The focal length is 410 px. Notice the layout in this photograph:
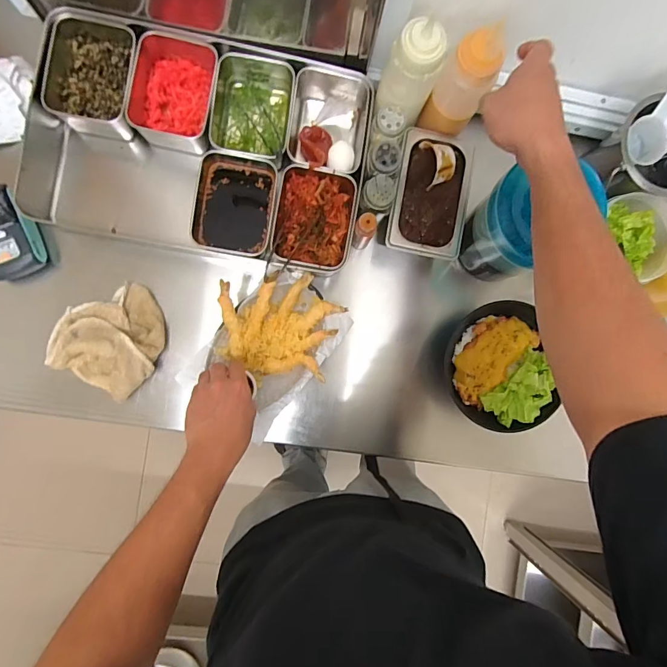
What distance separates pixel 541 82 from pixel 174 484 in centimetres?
53.4

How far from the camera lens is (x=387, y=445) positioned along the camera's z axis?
1.045m

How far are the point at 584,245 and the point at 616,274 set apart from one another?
33 mm

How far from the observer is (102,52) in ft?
1.907

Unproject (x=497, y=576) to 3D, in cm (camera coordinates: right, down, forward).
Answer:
(53.7, 79.9, 128.7)

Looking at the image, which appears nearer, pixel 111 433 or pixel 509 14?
pixel 509 14

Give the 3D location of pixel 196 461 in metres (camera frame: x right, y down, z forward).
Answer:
(-0.146, 0.138, 0.430)

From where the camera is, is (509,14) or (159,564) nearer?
(159,564)

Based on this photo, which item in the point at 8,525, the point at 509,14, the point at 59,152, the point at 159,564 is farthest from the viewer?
the point at 8,525

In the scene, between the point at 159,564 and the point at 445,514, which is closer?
the point at 159,564

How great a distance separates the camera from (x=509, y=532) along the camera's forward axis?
1340 millimetres

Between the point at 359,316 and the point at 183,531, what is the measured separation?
0.918 meters

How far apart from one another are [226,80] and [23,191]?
309 millimetres

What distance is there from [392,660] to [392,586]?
0.205 ft

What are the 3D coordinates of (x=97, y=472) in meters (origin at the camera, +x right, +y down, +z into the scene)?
(-1.031, 0.610, 1.764)

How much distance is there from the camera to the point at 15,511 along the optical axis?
155.0cm

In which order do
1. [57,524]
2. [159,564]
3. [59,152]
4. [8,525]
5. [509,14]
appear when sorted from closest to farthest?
[159,564] < [509,14] < [59,152] < [8,525] < [57,524]

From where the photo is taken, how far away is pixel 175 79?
59.7cm

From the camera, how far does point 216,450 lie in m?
0.437

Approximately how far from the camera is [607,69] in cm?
58.4

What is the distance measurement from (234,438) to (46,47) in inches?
21.91

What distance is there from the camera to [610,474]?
26.6 cm

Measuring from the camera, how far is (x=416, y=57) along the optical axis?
1.568 ft
